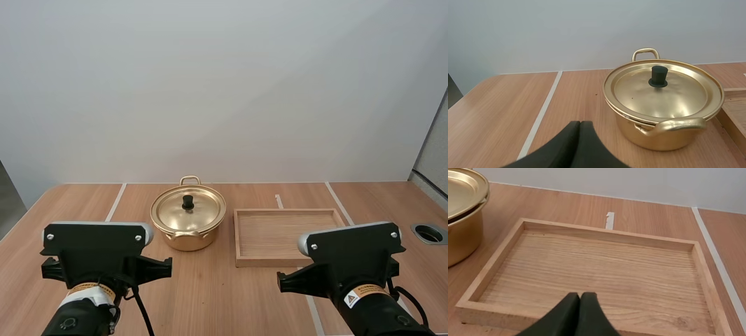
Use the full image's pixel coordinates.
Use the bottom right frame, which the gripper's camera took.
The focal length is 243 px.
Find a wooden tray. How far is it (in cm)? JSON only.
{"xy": [595, 273], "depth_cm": 29.8}
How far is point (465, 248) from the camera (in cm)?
29.3
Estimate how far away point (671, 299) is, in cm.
27.6
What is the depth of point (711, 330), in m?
0.249
